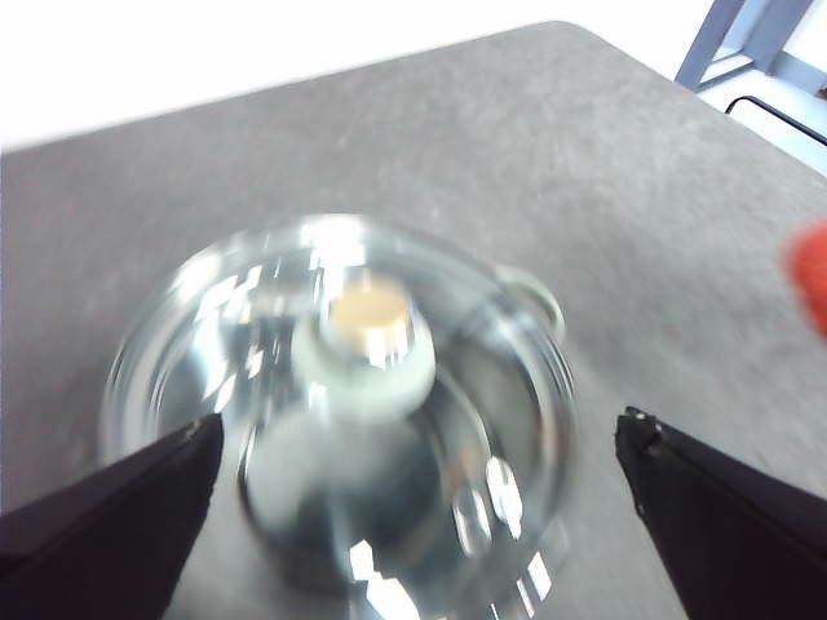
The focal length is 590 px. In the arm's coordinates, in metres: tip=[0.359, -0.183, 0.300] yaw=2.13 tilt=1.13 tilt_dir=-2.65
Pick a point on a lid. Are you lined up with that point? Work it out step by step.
Lid: pixel (389, 390)
Going straight down, the gripper lands: below the picture
Error right in the picture: about 0.000 m
Error up in the picture: about 0.099 m
Picture right, in the arm's axes = (cos(yaw), sin(yaw)) = (cos(2.13), sin(2.13)) = (-0.531, 0.848)
Picture up, in the arm's axes = (-sin(yaw), cos(yaw)) = (-0.848, -0.531)
Move = error right * picture right + error up * picture up = 0.000 * (-0.531, 0.848) + 0.099 * (-0.848, -0.531) = (-0.084, -0.053) m
Target = tip + move = (0.359, -0.183) + (-0.084, -0.053) = (0.275, -0.236) m
Length of the move = sqrt((-0.084)^2 + (-0.053)^2) = 0.099 m
Lined up (within 0.02 m)? 0.099 >= 0.02, so no
